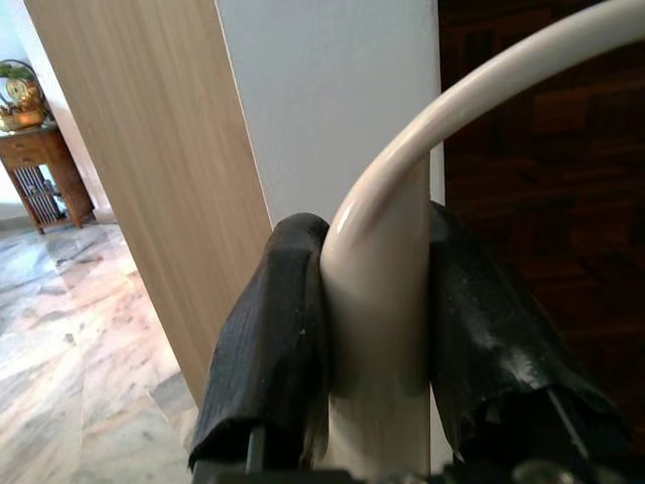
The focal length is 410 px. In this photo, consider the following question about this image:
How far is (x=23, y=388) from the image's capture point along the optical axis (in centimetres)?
131.8

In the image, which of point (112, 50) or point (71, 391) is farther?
point (71, 391)

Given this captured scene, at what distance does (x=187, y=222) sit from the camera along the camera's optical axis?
0.85 metres

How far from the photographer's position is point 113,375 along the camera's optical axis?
128.9 centimetres

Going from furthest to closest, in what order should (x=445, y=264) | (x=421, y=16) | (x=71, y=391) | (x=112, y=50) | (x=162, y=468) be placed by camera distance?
(x=71, y=391)
(x=162, y=468)
(x=112, y=50)
(x=421, y=16)
(x=445, y=264)

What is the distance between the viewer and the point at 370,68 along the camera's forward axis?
0.25m

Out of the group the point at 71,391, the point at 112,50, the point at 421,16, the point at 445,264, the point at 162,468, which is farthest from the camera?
the point at 71,391

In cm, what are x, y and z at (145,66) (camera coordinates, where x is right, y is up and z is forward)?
(-31.0, 29.5, 71.1)

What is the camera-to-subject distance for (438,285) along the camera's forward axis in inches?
2.57

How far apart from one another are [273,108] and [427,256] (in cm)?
21.4

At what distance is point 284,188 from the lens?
0.905ft

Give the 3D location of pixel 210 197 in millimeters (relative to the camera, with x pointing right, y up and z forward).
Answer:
(-227, 78, 819)

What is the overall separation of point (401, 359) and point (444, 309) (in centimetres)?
1.4

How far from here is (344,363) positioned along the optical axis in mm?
70

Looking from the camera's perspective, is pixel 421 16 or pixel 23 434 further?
pixel 23 434

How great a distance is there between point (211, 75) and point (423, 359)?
0.73 metres

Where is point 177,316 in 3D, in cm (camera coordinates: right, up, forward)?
(-33.8, -18.5, 94.8)

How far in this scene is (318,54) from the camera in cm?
24.8

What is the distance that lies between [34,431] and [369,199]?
1.46 metres

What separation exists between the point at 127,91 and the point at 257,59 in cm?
60.0

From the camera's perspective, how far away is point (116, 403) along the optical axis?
1173 millimetres

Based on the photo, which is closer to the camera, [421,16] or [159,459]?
[421,16]
